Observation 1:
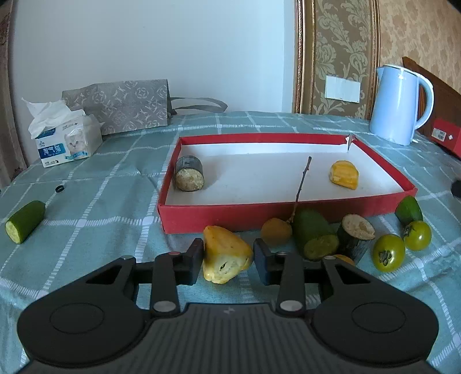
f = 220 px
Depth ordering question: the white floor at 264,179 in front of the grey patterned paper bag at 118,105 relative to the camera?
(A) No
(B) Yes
B
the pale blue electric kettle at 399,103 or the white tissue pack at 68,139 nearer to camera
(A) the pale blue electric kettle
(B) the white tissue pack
B
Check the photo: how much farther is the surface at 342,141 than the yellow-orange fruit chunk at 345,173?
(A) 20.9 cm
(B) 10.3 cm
B
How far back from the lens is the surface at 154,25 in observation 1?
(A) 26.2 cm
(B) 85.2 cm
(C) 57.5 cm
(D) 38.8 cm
C
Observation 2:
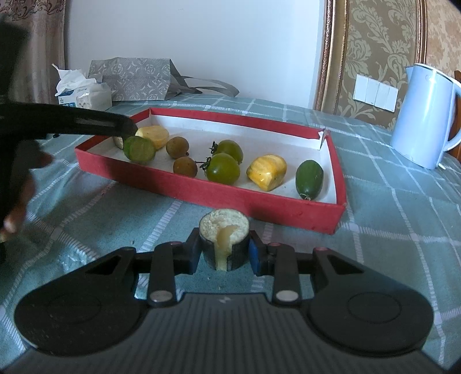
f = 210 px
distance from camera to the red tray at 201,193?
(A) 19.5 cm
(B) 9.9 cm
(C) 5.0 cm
A
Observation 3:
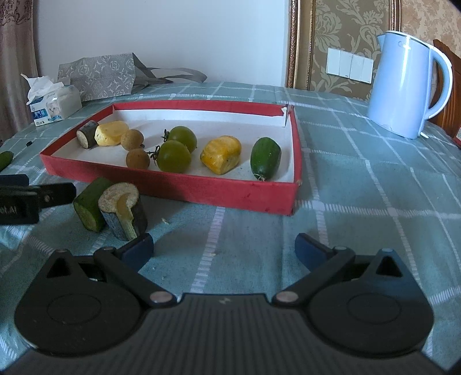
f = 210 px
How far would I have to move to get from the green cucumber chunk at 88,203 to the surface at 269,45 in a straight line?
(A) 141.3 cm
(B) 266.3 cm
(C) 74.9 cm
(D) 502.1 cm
C
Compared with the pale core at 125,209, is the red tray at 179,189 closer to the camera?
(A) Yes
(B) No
B
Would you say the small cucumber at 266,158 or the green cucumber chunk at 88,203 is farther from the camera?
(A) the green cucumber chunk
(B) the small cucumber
B
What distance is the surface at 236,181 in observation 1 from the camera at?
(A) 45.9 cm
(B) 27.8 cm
B
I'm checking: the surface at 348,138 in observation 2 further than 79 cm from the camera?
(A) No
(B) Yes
A
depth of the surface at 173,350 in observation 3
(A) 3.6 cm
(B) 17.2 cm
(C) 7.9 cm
A
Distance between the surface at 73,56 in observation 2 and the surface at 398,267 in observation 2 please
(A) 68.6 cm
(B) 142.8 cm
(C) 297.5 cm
B
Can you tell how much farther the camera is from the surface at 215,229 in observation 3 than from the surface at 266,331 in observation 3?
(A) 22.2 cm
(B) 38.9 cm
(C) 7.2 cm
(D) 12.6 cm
D
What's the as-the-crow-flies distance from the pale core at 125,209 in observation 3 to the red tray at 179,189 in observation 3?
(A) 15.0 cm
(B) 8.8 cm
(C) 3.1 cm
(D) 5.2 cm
D
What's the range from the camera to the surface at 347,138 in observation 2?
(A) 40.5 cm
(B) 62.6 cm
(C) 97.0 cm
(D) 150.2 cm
A
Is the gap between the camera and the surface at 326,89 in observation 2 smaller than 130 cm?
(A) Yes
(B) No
A
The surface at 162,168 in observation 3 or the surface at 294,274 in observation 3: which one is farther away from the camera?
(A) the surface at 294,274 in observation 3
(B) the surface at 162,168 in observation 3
B
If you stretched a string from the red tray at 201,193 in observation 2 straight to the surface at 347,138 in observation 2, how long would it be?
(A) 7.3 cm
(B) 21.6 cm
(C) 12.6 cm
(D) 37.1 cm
D
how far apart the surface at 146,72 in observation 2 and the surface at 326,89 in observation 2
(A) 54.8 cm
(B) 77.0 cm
A
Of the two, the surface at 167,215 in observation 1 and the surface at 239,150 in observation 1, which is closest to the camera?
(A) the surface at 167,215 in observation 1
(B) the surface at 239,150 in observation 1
A
